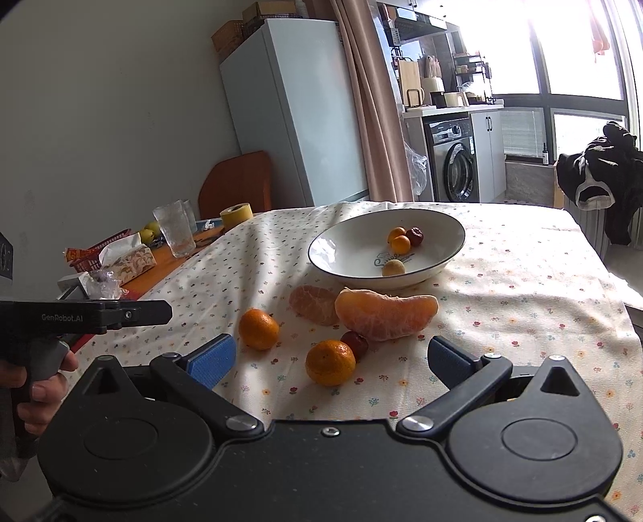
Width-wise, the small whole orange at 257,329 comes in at 4 cm.
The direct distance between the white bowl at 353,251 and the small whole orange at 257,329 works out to 20 cm.
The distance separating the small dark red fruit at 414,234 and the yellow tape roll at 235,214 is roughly 46 cm.
